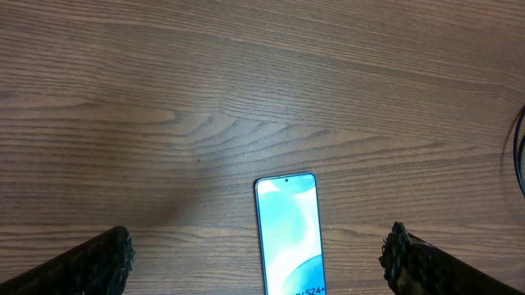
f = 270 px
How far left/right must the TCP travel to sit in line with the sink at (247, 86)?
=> No sink in view
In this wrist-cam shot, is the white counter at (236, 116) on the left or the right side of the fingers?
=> Not found
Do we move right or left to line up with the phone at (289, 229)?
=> Right
